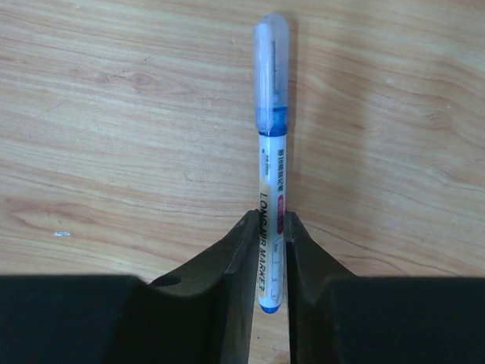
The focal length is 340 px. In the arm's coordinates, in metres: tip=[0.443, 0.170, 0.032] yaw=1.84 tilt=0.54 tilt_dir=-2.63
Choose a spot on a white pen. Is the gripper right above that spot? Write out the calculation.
White pen: at (270, 32)
Where the gripper would land: (271, 218)
Offset right in the picture ≈ 0.000 m
Offset up in the picture ≈ 0.077 m
Picture right, in the arm's axes = (cos(yaw), sin(yaw)) = (cos(1.84), sin(1.84)) = (-0.266, 0.964)
Picture up, in the arm's axes = (-sin(yaw), cos(yaw)) = (-0.964, -0.266)
Move = offset right × picture right + offset up × picture up = 0.000 × (-0.266, 0.964) + 0.077 × (-0.964, -0.266) = (-0.074, -0.020) m
New position = tip + move = (0.443, 0.170) + (-0.074, -0.020) = (0.369, 0.150) m
Distance to move = √((-0.074)² + (-0.020)²) = 0.077 m
Lined up (within 0.02 m)? 0.077 ≥ 0.02, so no
